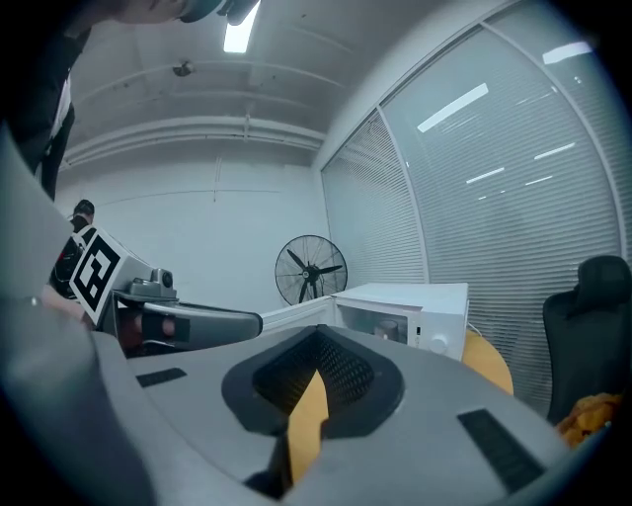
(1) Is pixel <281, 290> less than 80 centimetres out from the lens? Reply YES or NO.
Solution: NO
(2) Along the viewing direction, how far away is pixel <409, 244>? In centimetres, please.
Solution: 91.7 centimetres
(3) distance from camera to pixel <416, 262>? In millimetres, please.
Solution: 876 millimetres
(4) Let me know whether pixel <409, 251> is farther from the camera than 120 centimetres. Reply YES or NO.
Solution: NO
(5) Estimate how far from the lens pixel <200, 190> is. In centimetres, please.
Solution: 146.7 centimetres
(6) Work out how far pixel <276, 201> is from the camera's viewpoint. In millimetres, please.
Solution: 1873 millimetres
